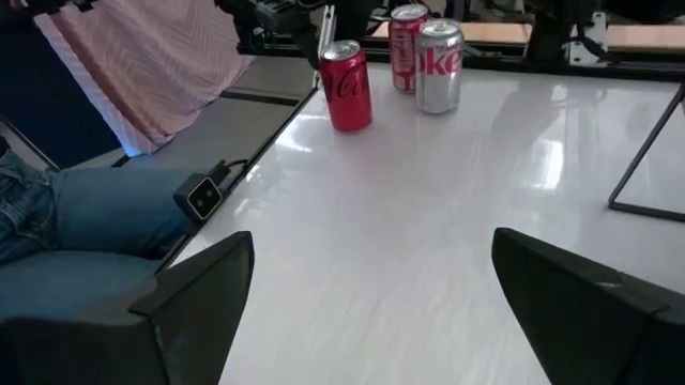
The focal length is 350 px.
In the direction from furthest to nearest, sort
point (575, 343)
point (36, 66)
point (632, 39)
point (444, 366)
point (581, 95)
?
point (36, 66), point (632, 39), point (581, 95), point (444, 366), point (575, 343)

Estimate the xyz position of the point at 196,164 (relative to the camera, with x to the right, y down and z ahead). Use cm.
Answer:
(-74.5, -14.4, 179.0)

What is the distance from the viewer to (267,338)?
13.62 inches

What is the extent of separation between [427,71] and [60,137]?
2050mm

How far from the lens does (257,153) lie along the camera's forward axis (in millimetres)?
553

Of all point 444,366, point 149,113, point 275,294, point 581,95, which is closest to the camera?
point 444,366

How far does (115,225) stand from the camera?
0.599 m

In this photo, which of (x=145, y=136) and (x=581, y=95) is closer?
(x=581, y=95)

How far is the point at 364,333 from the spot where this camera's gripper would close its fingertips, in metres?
0.254

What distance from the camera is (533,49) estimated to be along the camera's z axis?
571mm

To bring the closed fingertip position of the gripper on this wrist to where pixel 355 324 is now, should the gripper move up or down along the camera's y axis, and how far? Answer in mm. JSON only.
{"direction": "down", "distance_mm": 112}

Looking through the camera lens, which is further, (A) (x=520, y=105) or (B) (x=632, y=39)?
(B) (x=632, y=39)

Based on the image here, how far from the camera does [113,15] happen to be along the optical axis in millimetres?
1655

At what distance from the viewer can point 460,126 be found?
520 mm

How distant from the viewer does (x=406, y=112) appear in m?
0.568

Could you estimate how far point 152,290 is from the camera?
68 mm

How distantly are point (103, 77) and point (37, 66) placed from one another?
0.249m

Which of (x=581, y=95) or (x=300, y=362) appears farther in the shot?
(x=581, y=95)

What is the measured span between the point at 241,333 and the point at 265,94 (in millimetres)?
1985

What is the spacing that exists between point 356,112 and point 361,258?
23.3cm

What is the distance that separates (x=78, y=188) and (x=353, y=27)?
59.6cm

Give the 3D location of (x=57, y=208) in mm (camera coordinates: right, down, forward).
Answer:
(-505, 29, 611)

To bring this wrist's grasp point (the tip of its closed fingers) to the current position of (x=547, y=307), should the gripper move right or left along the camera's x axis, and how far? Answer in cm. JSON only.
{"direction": "right", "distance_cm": 4.0}

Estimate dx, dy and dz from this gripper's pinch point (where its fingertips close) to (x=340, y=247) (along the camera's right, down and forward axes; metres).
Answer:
(-0.010, 0.046, 0.296)

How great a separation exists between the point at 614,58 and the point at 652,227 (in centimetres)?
33.5

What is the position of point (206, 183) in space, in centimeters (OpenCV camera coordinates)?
(-17.4, -1.1, 44.7)

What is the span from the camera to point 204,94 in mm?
2165
